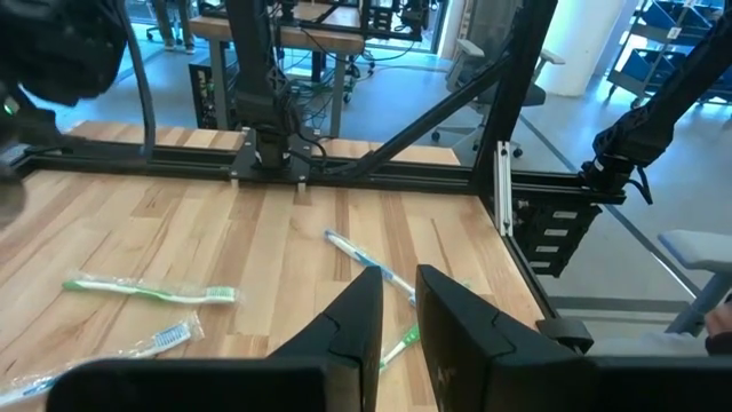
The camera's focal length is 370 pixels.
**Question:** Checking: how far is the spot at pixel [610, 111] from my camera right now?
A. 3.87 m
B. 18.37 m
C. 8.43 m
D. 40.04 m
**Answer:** A

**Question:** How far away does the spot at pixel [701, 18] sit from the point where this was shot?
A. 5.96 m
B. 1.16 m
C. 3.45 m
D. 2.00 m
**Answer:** C

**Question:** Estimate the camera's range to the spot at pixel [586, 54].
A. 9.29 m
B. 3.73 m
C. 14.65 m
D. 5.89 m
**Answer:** B

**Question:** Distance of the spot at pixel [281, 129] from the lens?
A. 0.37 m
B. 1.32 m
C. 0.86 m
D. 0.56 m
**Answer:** D

